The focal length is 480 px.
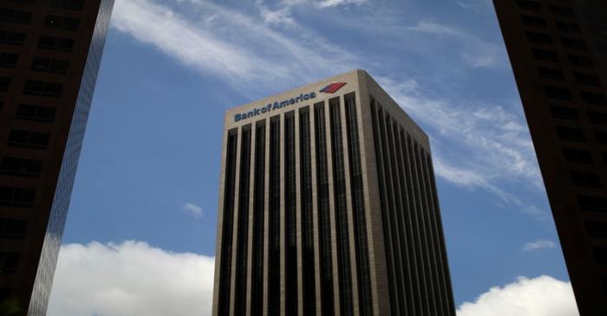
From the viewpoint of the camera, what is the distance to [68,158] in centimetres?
7200

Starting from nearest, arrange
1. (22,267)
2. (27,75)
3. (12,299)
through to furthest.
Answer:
(12,299), (22,267), (27,75)

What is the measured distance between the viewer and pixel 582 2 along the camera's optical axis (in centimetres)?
7000

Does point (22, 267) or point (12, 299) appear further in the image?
point (22, 267)

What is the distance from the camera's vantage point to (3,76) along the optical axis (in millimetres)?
67312

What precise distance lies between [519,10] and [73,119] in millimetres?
71639

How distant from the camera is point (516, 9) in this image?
78.9 m

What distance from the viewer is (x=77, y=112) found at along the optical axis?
72375mm

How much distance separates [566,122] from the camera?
6856 centimetres

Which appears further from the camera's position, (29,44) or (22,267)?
(29,44)

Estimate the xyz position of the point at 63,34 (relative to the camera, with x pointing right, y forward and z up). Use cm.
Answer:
(-3567, 7138, 1845)

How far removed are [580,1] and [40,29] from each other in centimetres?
7963

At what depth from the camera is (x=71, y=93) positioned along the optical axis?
67.8m

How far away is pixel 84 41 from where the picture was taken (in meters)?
71.3

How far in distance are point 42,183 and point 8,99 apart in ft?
45.8

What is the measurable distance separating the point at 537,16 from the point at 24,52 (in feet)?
261

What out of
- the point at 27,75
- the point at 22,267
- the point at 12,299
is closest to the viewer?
the point at 12,299

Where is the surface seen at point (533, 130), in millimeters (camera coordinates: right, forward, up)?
(32814, 68375, 3955)

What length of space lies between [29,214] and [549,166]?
223ft

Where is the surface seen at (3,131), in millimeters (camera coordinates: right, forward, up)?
(-39833, 63781, 3574)

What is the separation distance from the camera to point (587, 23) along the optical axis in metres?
68.9

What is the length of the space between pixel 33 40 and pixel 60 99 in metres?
10.9

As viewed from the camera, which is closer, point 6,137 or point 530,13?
point 6,137
